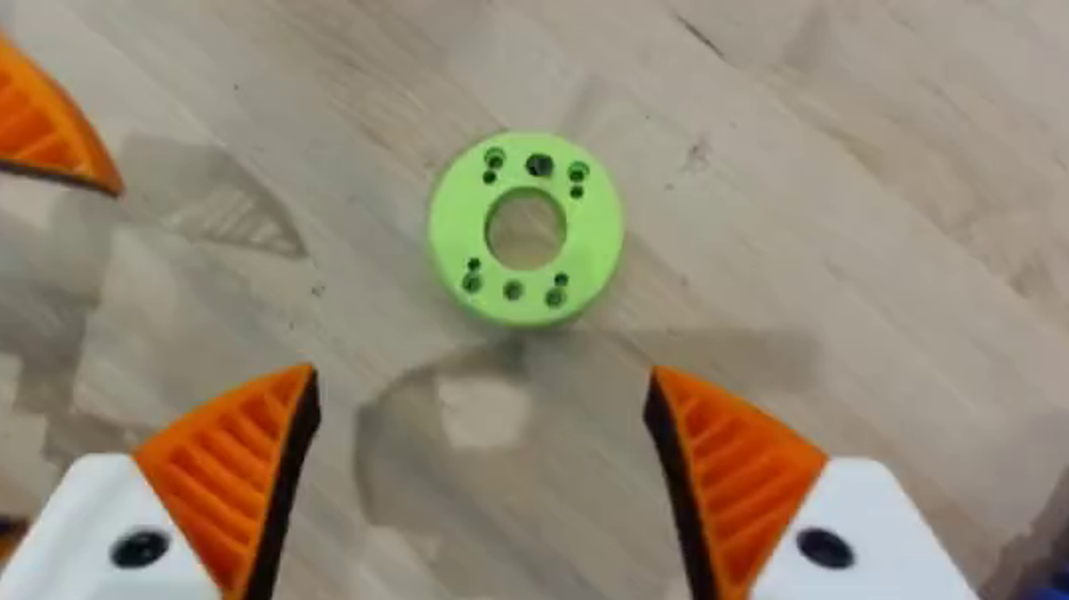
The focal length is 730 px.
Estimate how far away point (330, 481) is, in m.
0.359
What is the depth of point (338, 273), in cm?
35.8
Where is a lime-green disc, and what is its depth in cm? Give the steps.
Location: (519, 161)
Opposite edges: (526, 134), (526, 326)
Apparent size = 326 - 134 = 192 px
True size: about 8.8 cm
Depth = focal length * true size / apparent size = 730 * 8.8 / 192 = 33.5 cm
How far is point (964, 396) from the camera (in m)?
0.344
